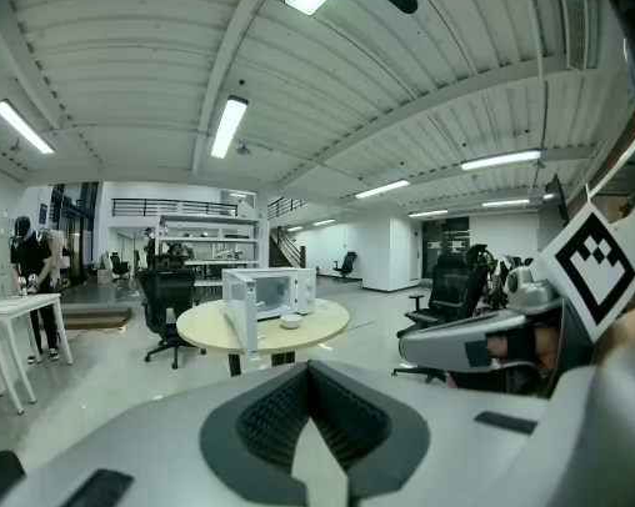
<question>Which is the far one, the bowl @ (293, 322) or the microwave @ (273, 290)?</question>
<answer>microwave</answer>
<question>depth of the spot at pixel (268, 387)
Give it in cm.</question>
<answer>6.5</answer>
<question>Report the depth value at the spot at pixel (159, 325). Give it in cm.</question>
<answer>140.7</answer>
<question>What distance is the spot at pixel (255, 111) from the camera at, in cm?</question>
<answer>205.5</answer>
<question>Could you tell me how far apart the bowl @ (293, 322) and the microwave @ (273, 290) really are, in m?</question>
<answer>0.385</answer>
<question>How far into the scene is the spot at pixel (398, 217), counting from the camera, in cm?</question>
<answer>552.6</answer>
